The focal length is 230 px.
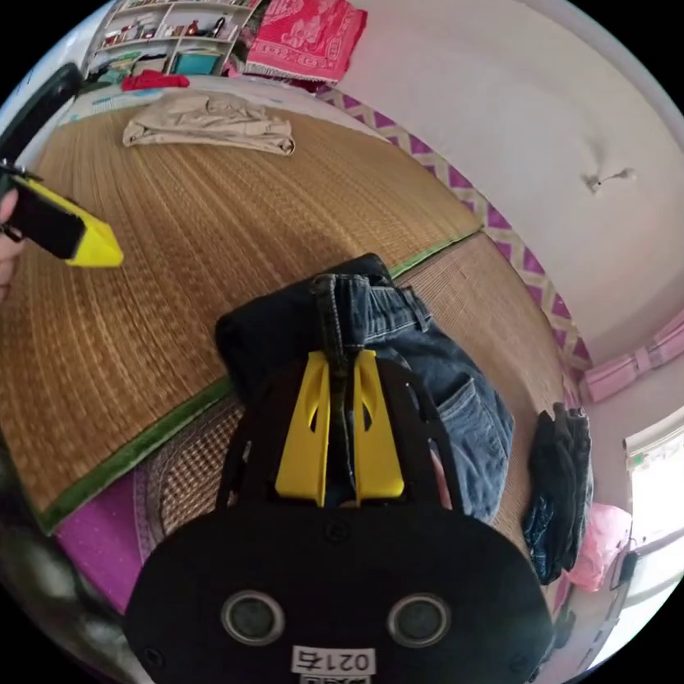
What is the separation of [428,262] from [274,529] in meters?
0.597

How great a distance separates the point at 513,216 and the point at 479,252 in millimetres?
854

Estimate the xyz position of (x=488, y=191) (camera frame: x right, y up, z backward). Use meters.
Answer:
(1.080, 1.131, -1.319)

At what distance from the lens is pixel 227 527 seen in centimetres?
4.2

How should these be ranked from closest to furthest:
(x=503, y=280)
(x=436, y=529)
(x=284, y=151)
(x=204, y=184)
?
(x=436, y=529) → (x=204, y=184) → (x=284, y=151) → (x=503, y=280)

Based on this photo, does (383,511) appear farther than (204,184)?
No

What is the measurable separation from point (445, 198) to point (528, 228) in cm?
73.2

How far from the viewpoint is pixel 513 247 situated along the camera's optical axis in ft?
4.526

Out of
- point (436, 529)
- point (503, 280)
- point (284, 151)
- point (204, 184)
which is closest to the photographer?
point (436, 529)

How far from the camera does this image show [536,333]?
917 millimetres

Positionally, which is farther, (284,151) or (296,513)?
(284,151)

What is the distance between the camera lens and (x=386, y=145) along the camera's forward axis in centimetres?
127.7

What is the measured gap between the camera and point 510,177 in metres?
1.170

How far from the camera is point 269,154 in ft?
1.394

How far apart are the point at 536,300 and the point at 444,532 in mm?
2034

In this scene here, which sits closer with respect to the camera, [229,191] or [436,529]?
[436,529]

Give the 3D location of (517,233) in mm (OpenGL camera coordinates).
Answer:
(1285, 815, -1321)

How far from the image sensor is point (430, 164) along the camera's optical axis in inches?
57.96

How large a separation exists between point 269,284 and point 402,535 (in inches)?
10.36

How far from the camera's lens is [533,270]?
4.417 feet

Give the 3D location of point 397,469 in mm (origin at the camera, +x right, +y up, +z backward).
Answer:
(17, -38, -63)

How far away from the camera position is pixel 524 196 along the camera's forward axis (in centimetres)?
117.7

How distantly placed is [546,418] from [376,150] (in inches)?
52.89
